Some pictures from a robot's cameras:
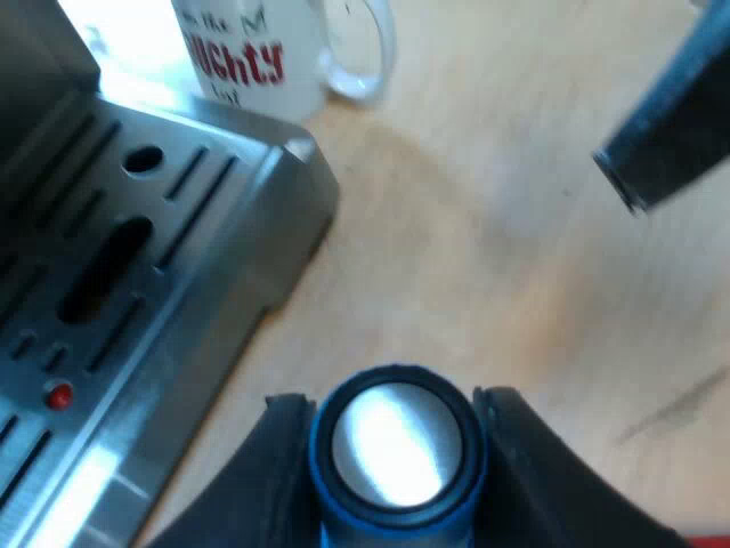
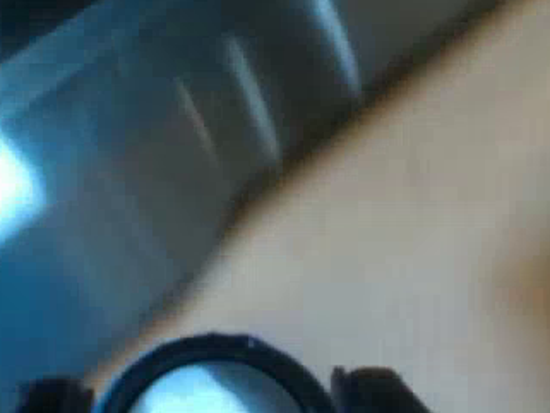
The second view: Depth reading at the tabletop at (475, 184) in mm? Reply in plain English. It's roughly 214mm from the lens.
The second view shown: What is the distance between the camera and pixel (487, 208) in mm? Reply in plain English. About 211mm.
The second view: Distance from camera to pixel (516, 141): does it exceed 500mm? No.
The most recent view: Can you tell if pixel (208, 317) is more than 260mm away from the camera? No.
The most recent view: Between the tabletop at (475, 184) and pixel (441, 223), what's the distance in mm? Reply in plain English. Best guess: 12mm.
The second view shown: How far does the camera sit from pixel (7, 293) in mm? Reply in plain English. It's about 154mm away.
